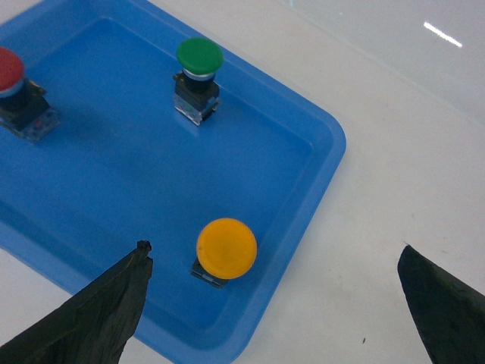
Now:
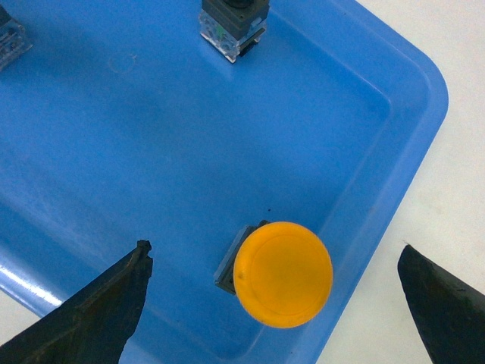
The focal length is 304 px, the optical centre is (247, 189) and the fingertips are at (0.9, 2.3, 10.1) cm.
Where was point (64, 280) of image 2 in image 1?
[85, 272]
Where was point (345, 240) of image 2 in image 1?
[279, 238]
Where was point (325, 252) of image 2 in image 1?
[251, 233]
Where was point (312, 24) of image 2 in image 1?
[252, 97]
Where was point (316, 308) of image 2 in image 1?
[247, 265]
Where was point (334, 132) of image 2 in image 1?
[273, 168]
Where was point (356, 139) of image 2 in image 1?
[289, 171]
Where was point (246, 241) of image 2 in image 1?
[203, 230]
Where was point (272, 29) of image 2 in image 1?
[226, 100]
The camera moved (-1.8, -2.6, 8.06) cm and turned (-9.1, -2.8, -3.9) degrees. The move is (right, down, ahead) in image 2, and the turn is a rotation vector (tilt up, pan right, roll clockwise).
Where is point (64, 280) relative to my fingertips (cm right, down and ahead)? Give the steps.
In image 1: (85, 272)
Lens distortion: small
Corrected for the turn = (85, 272) rotated by (9.1, 2.8, 3.9) degrees = (104, 211)
Shift in y = 211 − 280 = -69 px
Pixels from centre = 211 − 189 = 22 px
Depth = (focal length × move down − pixels from centre × move ahead) / shift = (304 × (-2.6) − 22 × 8.06) / (-69) = (-790.4 − 177.32) / (-69) = -967.72 / (-69) = 14.0 cm
Right of the camera = (x − centre x) × depth / focal length = (64 − 247) × 14.0 / 304 = -8.4 cm
Down from the camera = (y − centre y) × depth / focal length = (280 − 189) × 14.0 / 304 = 4.2 cm
Offset = (right, down, depth) − fingertips = (-8.4, 4.2, 14.0) − (0.9, 2.3, 10.1) = (-9.3, 1.9, 3.9) cm
Between the fingers? no
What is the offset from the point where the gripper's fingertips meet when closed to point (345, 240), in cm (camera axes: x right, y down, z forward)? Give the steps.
In image 1: (279, 238)
Lens distortion: small
Corrected for the turn = (279, 238) rotated by (9.1, 2.8, 3.9) degrees = (292, 192)
Shift in x = 292 − 345 = -53 px
Pixels from centre = 292 − 247 = 45 px
Depth = (focal length × move right − pixels from centre × move ahead) / shift = (304 × (-1.8) − 45 × 8.06) / (-53) = (-547.2 − 362.7) / (-53) = -909.9 / (-53) = 17.2 cm
Right of the camera = (x − centre x) × depth / focal length = (345 − 247) × 17.2 / 304 = 5.5 cm
Down from the camera = (y − centre y) × depth / focal length = (240 − 189) × 17.2 / 304 = 2.9 cm
Offset = (right, down, depth) − fingertips = (5.5, 2.9, 17.2) − (0.9, 2.3, 10.1) = (4.6, 0.6, 7.1) cm
Between the fingers? no
